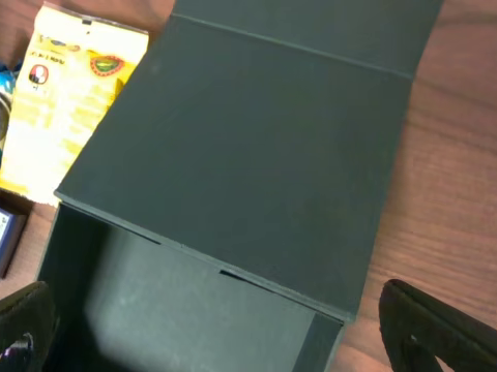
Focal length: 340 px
Suppose a hand presses on the camera-view left side of the yellow foil snack packet at pixel (86, 51) and shoves it sideways; will the yellow foil snack packet at pixel (86, 51) go away from the gripper or toward the gripper? Answer: Toward the gripper
Scanning the photo from its right edge to its left, does the centre come before or after the yellow foil snack packet at pixel (86, 51)? Answer: Before
